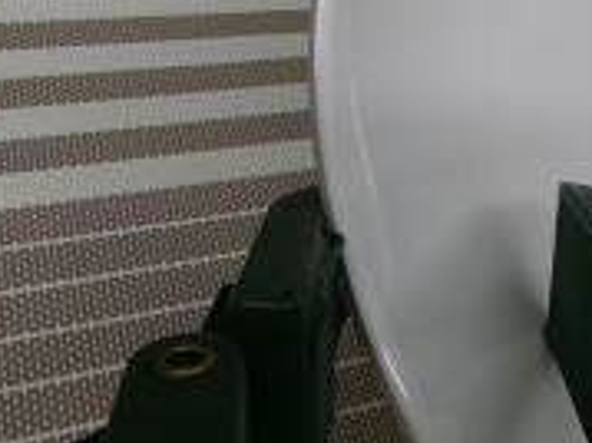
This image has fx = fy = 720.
farther object (point (x=428, y=117) | point (x=180, y=262)) ... point (x=180, y=262)
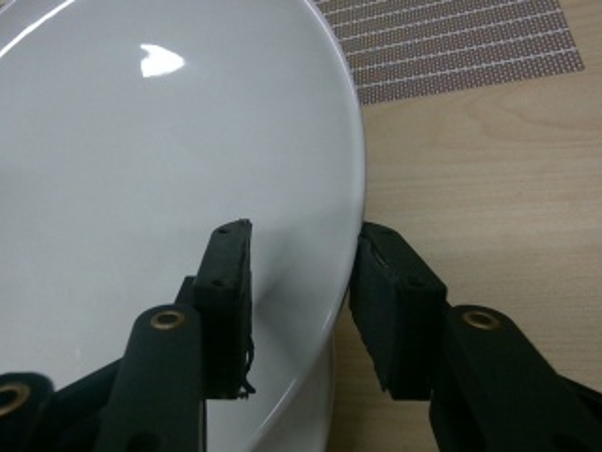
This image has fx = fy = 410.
farther object (point (x=61, y=95) | point (x=149, y=345)) ... point (x=61, y=95)
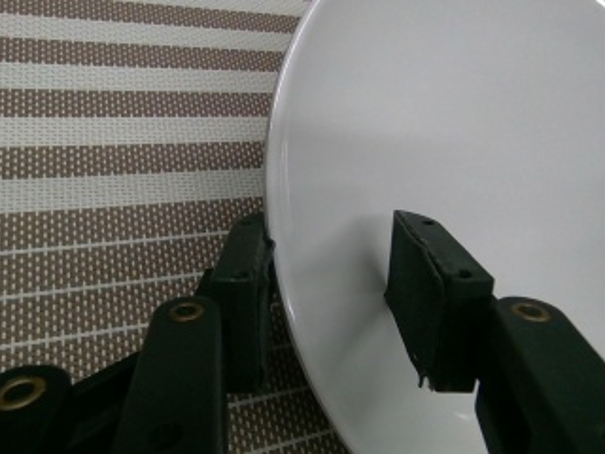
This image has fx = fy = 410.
farther object (point (x=503, y=318) | point (x=276, y=358)) ... point (x=276, y=358)
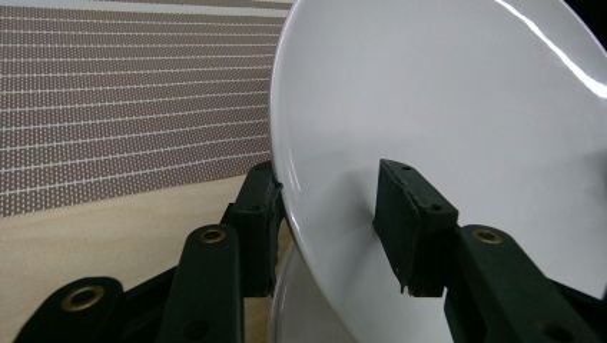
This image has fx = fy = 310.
farther object (point (x=331, y=96) | point (x=477, y=149)) ... point (x=477, y=149)
